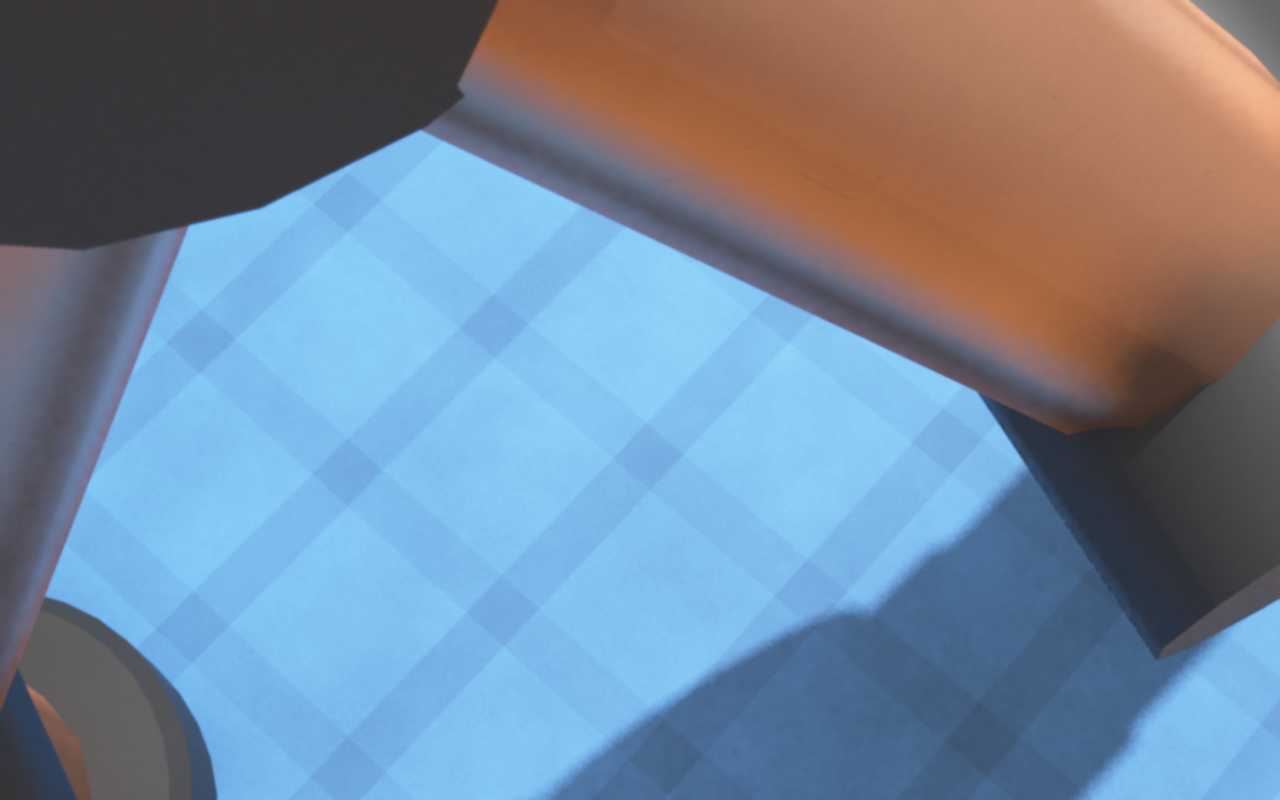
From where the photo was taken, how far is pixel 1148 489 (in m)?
0.259

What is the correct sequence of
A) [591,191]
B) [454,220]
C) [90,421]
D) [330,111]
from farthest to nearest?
[454,220] → [90,421] → [591,191] → [330,111]

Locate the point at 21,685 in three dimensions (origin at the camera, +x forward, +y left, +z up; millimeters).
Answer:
(338, 110, -51)

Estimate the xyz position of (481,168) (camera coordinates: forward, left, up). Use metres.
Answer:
(0.504, 0.042, 0.061)

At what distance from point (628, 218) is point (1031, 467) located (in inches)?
4.31

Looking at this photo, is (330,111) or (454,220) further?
(454,220)

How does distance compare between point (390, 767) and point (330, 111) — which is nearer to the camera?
point (330, 111)

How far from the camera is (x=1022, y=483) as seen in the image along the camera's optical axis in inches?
18.61

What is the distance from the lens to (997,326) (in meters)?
0.229

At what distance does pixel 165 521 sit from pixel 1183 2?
305mm

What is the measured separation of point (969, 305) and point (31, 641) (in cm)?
27.3

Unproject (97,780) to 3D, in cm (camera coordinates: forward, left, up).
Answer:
(41.3, 11.8, -8.2)

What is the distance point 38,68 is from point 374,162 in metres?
0.366

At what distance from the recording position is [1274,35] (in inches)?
10.32

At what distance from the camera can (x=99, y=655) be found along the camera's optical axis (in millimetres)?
422

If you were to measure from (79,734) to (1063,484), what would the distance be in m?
0.239

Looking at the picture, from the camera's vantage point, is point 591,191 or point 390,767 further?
point 390,767

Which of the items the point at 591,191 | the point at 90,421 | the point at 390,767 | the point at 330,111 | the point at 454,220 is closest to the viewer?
the point at 330,111

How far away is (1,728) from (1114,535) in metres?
0.186

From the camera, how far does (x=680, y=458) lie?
475mm

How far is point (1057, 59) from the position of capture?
206 millimetres

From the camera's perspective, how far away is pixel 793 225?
0.203 m

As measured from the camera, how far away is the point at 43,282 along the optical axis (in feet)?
0.624
